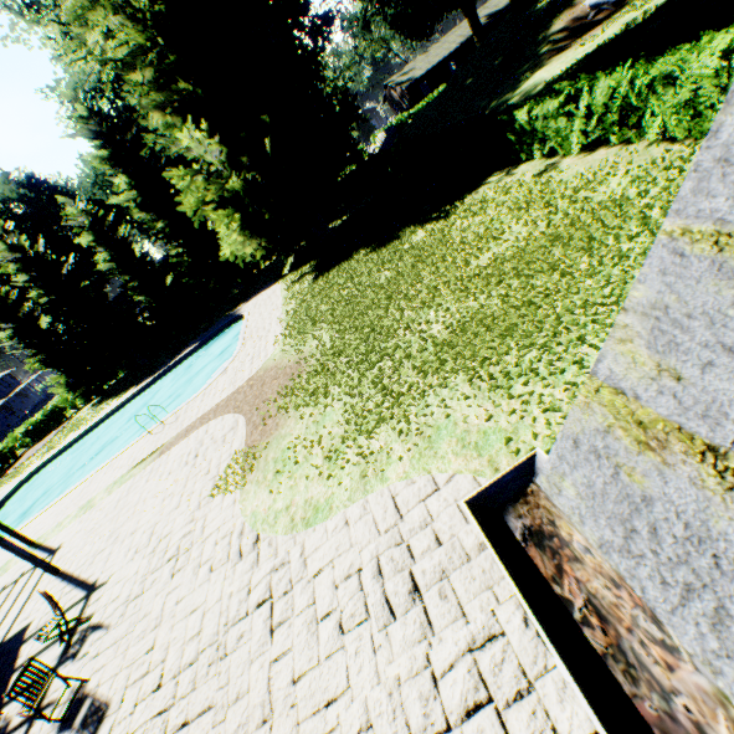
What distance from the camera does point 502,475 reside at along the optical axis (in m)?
1.19

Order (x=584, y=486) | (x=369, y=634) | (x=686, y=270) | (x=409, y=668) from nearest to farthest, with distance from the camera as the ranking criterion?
(x=686, y=270), (x=584, y=486), (x=409, y=668), (x=369, y=634)

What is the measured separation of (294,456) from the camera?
28.0ft

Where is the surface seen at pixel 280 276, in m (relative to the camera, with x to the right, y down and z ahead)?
(-5.90, -6.17, 26.73)

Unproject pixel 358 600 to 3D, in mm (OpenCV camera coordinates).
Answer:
(-114, 2974, 5168)

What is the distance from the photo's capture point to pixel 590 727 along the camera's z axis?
3.17 metres

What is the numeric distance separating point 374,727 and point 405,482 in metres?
2.84

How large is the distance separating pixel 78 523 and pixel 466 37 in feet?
232

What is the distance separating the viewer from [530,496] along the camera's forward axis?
1.20 meters

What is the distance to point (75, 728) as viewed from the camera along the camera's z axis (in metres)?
6.48

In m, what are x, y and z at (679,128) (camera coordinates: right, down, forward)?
(6.79, -5.19, 8.51)

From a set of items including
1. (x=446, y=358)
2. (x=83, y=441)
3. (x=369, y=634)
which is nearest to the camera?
(x=369, y=634)

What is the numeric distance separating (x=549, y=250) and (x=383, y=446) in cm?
559

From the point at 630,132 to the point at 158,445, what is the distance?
17.8 m

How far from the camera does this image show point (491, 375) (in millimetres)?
6800

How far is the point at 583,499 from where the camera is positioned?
85 cm

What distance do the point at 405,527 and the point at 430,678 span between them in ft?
5.77

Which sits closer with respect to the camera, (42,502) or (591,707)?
(591,707)

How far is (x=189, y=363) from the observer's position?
2608 cm

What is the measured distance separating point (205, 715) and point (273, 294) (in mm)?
20218

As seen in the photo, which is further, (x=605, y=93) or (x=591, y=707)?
(x=605, y=93)

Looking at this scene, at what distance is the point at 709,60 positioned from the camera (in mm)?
7121
